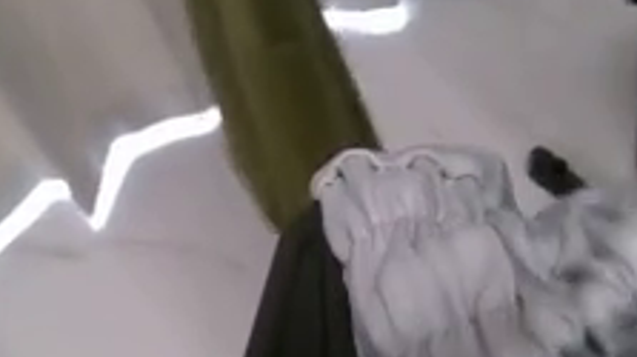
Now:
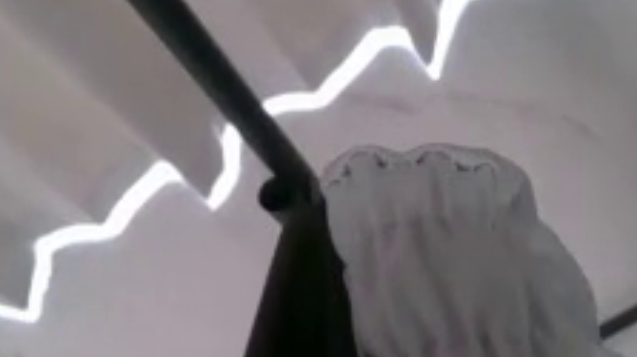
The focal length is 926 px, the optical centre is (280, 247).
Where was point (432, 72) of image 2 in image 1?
[95, 223]
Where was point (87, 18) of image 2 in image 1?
out of view
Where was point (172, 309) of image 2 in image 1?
out of view
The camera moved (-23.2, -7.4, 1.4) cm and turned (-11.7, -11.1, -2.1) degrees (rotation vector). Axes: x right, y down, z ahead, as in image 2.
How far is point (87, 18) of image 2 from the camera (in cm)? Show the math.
In image 1: out of view, so can't triangulate
Depth by eye ≈ 121.8 cm
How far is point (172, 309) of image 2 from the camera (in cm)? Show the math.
In image 1: out of view, so can't triangulate
Depth by eye ≈ 146.7 cm
